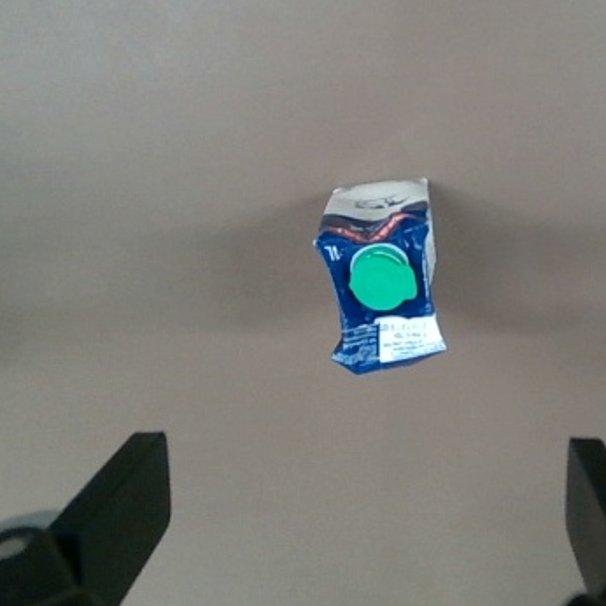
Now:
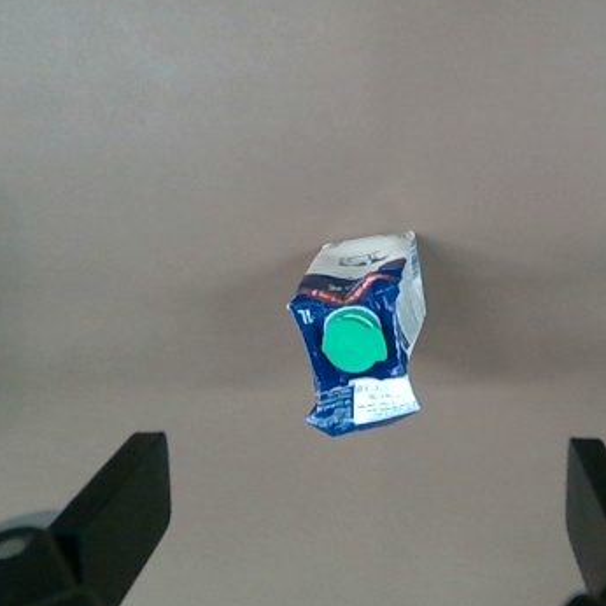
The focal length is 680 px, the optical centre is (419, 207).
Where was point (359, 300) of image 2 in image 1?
[387, 238]
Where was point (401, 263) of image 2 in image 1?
[423, 205]
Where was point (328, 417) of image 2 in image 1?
[353, 355]
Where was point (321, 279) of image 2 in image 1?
[341, 219]
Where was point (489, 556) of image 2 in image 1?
[488, 501]
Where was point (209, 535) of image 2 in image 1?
[210, 476]
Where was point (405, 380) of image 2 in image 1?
[432, 320]
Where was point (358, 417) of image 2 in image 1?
[383, 355]
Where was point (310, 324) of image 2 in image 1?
[338, 261]
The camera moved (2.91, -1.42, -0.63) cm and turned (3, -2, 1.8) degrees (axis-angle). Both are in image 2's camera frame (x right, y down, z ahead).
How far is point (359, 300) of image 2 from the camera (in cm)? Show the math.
Same point in image 1: (387, 238)
Lens distortion: small
With the camera's turn undone = (387, 238) rotated by (-3, 2, -1.8) degrees = (412, 274)
Shift in x = 412 - 359 = 53 px
Pixels from centre = 412 - 419 = -7 px
Depth = (focal length * move right - pixels from centre * move ahead) / shift = (680 * 2.91 - (-7) * (-0.63)) / 53 = (1978.8 - 4.41) / 53 = 1974.39 / 53 = 37.3 cm
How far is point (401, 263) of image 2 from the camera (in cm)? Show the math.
Same point in image 1: (423, 205)
Lens distortion: small
With the camera's turn undone = (423, 205) rotated by (-3, 2, -1.8) degrees = (447, 240)
Shift in x = 447 - 401 = 46 px
Pixels from centre = 447 - 419 = 28 px
Depth = (focal length * move right - pixels from centre * move ahead) / shift = (680 * 2.91 - 28 * (-0.63)) / 46 = (1978.8 - (-17.64)) / 46 = 1996.44 / 46 = 43.4 cm
